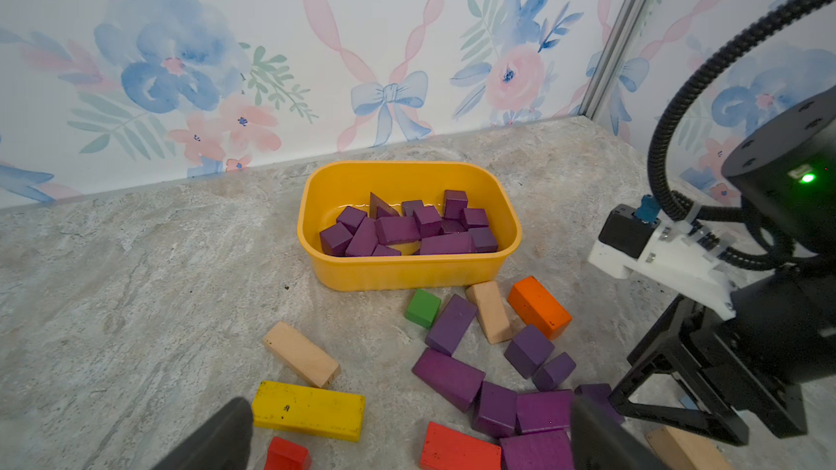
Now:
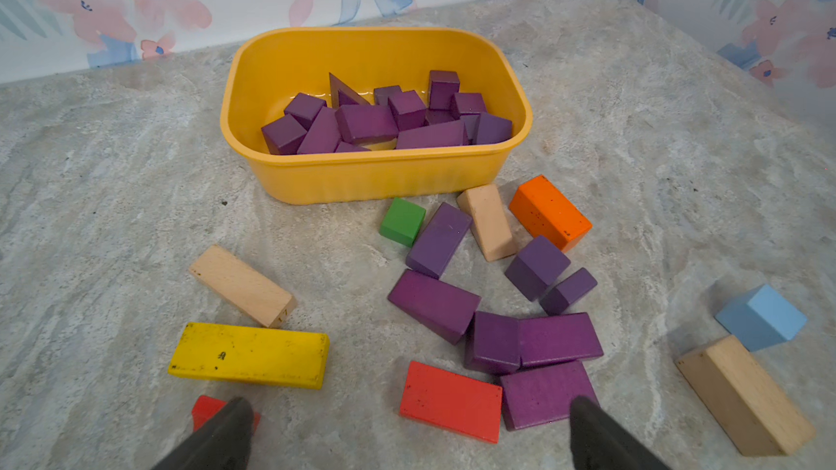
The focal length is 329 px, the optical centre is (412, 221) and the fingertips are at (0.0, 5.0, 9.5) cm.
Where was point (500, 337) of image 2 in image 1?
[500, 403]
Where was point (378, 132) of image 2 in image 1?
[406, 236]
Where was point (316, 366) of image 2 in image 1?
[356, 421]
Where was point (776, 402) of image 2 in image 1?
out of view
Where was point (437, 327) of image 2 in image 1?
[450, 396]
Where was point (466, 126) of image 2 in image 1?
[473, 236]
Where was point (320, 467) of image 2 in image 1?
out of view
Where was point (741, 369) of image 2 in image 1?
[695, 443]
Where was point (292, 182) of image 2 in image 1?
[340, 275]
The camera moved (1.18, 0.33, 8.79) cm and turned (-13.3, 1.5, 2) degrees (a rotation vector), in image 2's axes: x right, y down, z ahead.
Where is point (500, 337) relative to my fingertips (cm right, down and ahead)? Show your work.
Same point in image 1: (500, 403)
Lens distortion: small, but non-square pixels can throw off triangulation
Estimated depth ~ 21.0 cm
Right of the camera ~ 5.6 cm
Down from the camera ~ 6.9 cm
From the fingertips = (right, down, depth) - fingertips = (5.6, 6.9, 21.0) - (0.0, 5.0, 9.5) = (5.6, 1.9, 11.5) cm
Would the fingertips close on that exact spot? no
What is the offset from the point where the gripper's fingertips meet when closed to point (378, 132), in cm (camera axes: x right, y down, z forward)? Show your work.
Same point in image 1: (406, 236)
Lens distortion: small, but non-square pixels can throw off triangulation
Estimated depth ~ 30.3 cm
Right of the camera ~ -3.1 cm
Down from the camera ~ -7.7 cm
From the fingertips = (right, down, depth) - fingertips = (-3.1, -7.7, 30.3) - (0.0, 5.0, 9.5) = (-3.1, -12.7, 20.8) cm
Would the fingertips close on that exact spot? no
